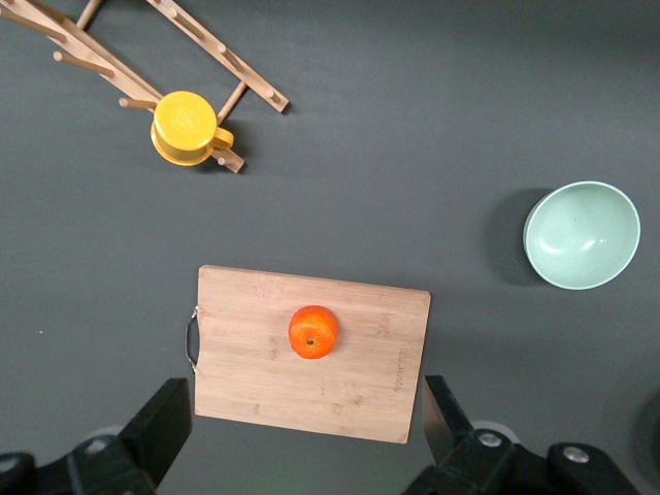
am I lined up on the orange to within 40 millimetres
Answer yes or no. no
